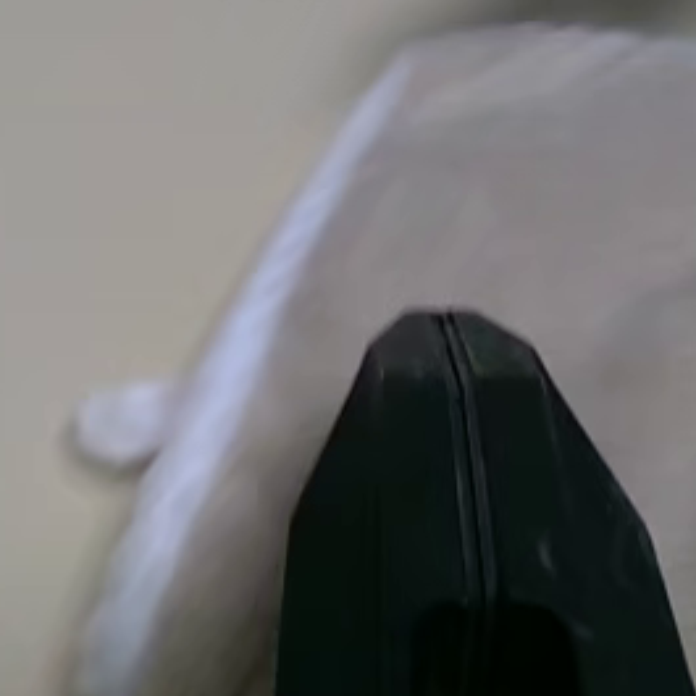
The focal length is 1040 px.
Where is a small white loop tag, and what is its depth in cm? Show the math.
Location: (124, 426)
Edges: (69, 425), (166, 425)
Span in the image = 166 − 69 = 97 px
Actual span ≈ 1.8 cm
Distance = focal length × actual span ÷ span in the image = 1040 × 1.8 ÷ 97 = 19.3 cm
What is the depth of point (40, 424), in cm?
19.4
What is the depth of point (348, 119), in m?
0.266
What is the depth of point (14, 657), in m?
0.163
